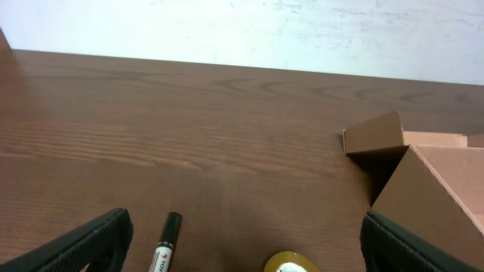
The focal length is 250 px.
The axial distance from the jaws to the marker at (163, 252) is 83 millimetres.
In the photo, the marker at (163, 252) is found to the left of the gripper.
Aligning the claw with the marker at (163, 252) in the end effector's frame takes 73 millimetres to the left and 121 millimetres down.
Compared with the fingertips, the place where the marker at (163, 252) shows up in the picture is lower.
